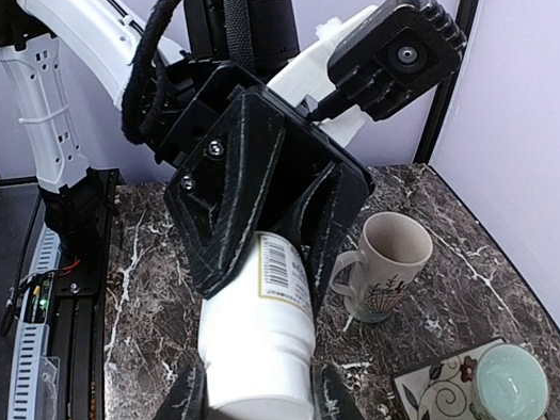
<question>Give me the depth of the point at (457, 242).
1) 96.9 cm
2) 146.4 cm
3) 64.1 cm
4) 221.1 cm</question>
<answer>3</answer>
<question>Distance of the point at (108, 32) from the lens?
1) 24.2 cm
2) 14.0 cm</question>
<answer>1</answer>
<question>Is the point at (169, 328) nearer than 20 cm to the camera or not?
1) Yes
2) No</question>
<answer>2</answer>
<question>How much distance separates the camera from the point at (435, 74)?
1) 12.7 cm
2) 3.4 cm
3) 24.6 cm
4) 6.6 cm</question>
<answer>1</answer>
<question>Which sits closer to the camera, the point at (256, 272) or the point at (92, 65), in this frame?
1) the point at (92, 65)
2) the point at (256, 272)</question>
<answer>2</answer>
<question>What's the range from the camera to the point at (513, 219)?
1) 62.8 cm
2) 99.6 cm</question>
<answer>1</answer>
